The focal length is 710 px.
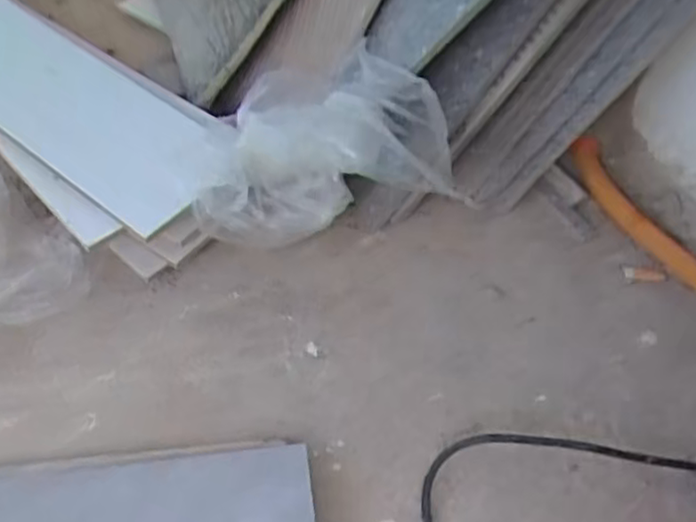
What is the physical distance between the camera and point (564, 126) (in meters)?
0.617

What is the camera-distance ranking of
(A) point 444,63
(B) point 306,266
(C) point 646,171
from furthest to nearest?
(C) point 646,171 > (B) point 306,266 > (A) point 444,63

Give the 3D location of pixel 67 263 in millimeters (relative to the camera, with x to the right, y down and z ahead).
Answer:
(-227, 2, 577)

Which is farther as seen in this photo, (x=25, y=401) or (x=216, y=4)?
(x=216, y=4)

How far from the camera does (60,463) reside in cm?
48.3

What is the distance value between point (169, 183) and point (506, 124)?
288 millimetres

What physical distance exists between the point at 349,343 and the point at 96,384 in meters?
0.193

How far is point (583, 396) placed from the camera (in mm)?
557

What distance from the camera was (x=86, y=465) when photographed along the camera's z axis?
0.479 meters

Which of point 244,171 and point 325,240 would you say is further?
point 325,240

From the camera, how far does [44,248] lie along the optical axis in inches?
23.05

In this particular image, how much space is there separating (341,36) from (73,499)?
1.324 feet

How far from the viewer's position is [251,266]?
598 mm

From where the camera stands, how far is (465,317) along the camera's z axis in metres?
0.590

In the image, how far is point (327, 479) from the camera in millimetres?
495

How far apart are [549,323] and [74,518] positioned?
387mm

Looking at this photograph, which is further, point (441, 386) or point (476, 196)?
point (476, 196)

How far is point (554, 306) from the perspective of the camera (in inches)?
23.92

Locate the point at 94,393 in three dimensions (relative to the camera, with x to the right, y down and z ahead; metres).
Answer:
(-0.187, 0.097, 0.527)

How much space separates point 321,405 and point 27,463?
0.206m

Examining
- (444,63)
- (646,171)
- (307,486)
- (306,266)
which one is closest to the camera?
(307,486)

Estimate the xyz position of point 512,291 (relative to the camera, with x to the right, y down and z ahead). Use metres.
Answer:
(0.141, 0.026, 0.612)

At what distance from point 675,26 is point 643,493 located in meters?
0.359
